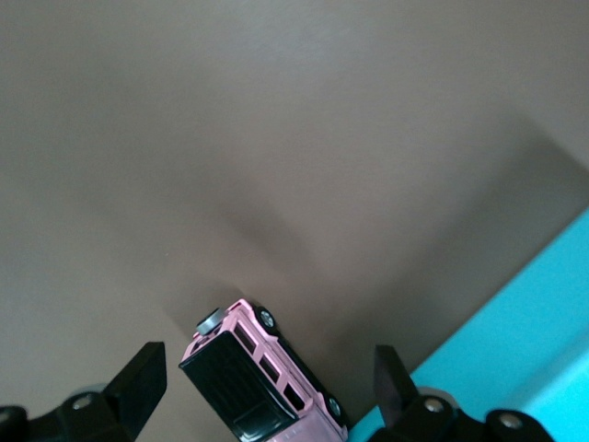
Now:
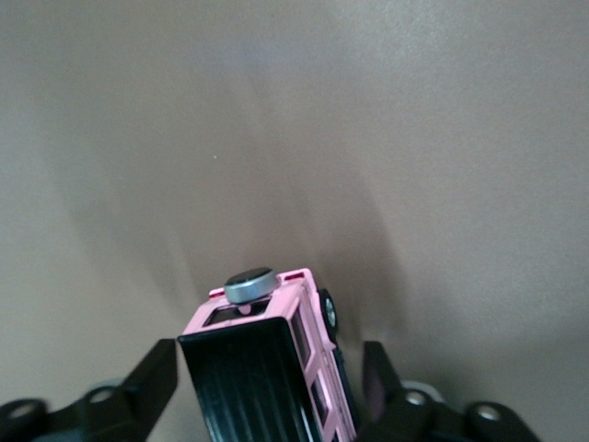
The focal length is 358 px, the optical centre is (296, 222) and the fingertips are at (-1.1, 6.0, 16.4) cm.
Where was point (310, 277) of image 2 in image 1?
[245, 303]
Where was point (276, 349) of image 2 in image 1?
[231, 349]
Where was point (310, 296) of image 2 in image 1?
[247, 314]
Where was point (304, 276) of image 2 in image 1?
[241, 304]
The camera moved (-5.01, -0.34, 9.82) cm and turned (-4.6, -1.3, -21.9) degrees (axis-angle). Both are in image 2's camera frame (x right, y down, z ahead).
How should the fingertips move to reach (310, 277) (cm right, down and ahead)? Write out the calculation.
Same point in image 1: (245, 303)
Lens distortion: small
Without the rotation = (245, 303) rotated by (4.6, 1.3, 21.9) degrees = (233, 251)
Parallax in x = 233 - 310 = -77 px
Pixels from centre = 233 - 296 = -63 px
Depth = (focal length * move right - pixels from centre * move ahead) / parallax = (358 * (-5.01) - (-63) * 9.82) / (-77) = (-1793.58 - (-618.66)) / (-77) = -1174.92 / (-77) = 15.3 cm
Right of the camera = (x - centre x) * depth / focal length = (310 - 296) * 15.3 / 358 = 0.6 cm
Down from the camera = (y - centre y) * depth / focal length = (277 - 222) * 15.3 / 358 = 2.4 cm
Offset = (right, down, depth) - fingertips = (0.6, 2.4, 15.3) - (-1.1, 6.0, 16.4) = (1.7, -3.6, -1.1) cm
Would closing now pinch that exact spot? no
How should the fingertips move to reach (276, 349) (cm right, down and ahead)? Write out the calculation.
Same point in image 1: (231, 349)
Lens distortion: small
Without the rotation = (231, 349) rotated by (4.6, 1.3, 21.9) degrees = (204, 287)
Parallax in x = 204 - 276 = -72 px
Pixels from centre = 204 - 296 = -92 px
Depth = (focal length * move right - pixels from centre * move ahead) / parallax = (358 * (-5.01) - (-92) * 9.82) / (-72) = (-1793.58 - (-903.44)) / (-72) = -890.14 / (-72) = 12.4 cm
Right of the camera = (x - centre x) * depth / focal length = (276 - 296) * 12.4 / 358 = -0.7 cm
Down from the camera = (y - centre y) * depth / focal length = (349 - 222) * 12.4 / 358 = 4.4 cm
Offset = (right, down, depth) - fingertips = (-0.7, 4.4, 12.4) - (-1.1, 6.0, 16.4) = (0.4, -1.6, -4.0) cm
Would closing now pinch that exact spot? no
